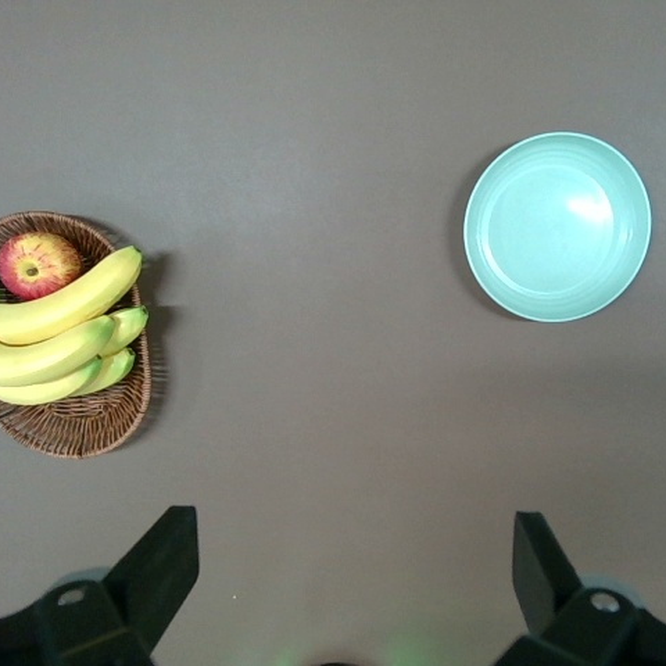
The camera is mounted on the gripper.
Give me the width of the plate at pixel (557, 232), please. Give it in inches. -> roughly 7.8 inches
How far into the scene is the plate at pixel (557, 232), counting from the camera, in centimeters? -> roughly 59.0 centimeters
